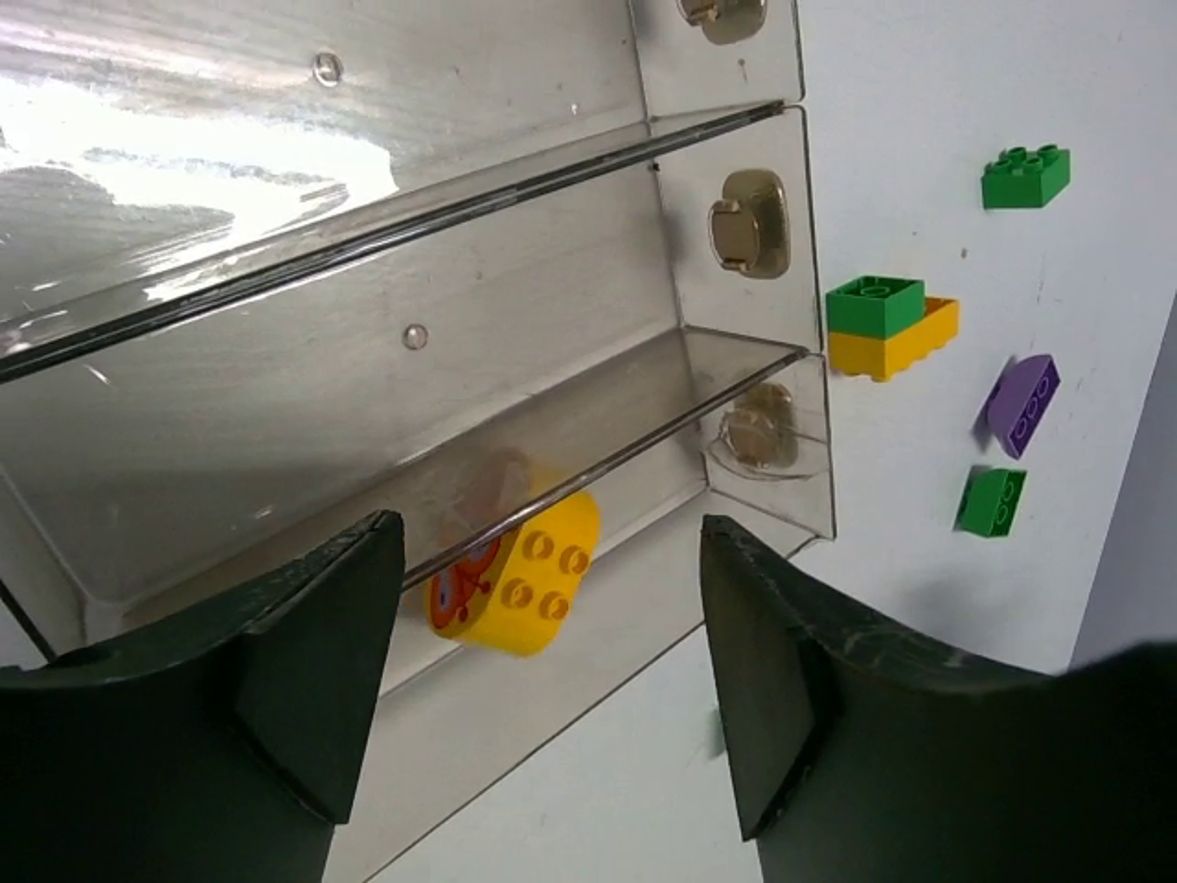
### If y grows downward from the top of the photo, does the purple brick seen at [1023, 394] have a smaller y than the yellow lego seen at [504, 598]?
Yes.

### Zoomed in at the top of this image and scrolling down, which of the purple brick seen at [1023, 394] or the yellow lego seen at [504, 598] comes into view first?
The purple brick.

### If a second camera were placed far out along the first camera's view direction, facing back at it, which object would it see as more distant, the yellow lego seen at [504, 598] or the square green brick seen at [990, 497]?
The yellow lego.

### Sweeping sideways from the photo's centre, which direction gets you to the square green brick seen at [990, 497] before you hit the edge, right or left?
Right.

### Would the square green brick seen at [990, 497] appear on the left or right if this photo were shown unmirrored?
Right.

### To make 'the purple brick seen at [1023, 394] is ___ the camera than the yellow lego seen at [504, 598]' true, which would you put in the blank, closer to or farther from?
Farther from.

